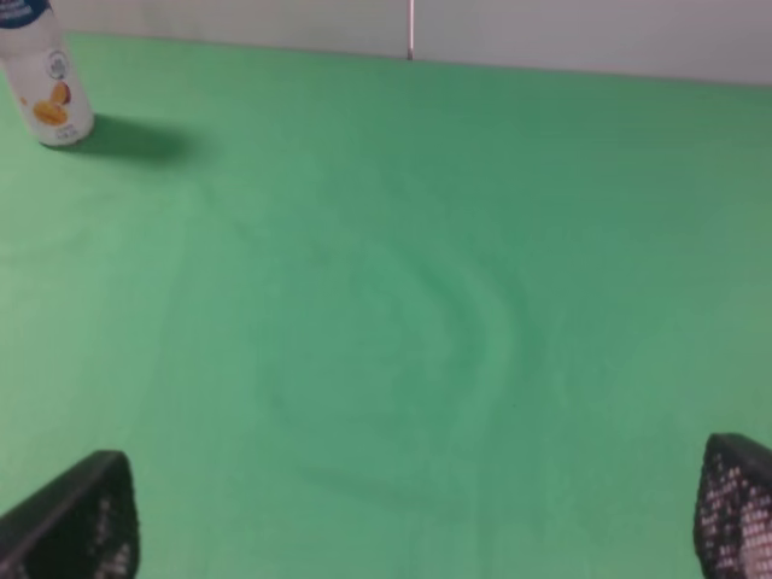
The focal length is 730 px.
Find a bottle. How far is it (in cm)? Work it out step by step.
Pixel: (46, 87)
Edge pixels: (9, 82), (70, 59)
Span in the image = sqrt((70 - 9)^2 + (82 - 59)^2) = 65 px
Physical span: about 4.7 cm
Distance from the camera = focal length * physical span / span in the image = 730 * 4.7 / 65 = 52.8 cm
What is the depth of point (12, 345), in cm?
45.5
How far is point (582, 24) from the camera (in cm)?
63.2
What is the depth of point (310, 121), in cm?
61.4
